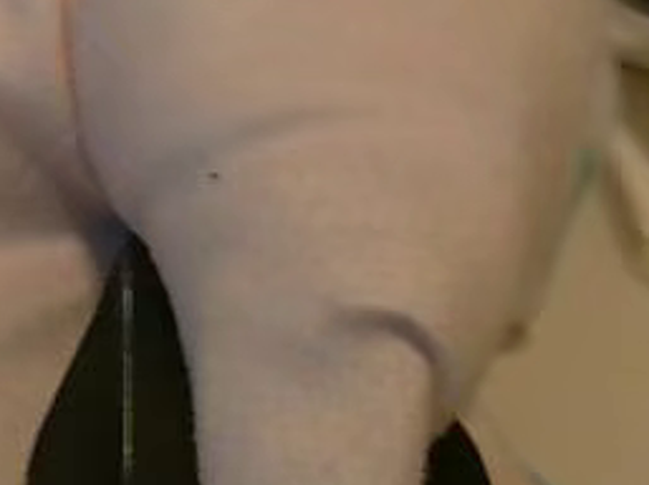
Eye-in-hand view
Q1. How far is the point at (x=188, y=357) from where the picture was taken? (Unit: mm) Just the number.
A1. 75

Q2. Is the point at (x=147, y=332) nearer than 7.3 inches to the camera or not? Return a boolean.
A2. True

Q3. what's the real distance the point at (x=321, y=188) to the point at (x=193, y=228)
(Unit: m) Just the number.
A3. 0.011

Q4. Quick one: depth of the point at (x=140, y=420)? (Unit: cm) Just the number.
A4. 7.2

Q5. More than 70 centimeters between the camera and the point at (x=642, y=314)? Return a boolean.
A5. False

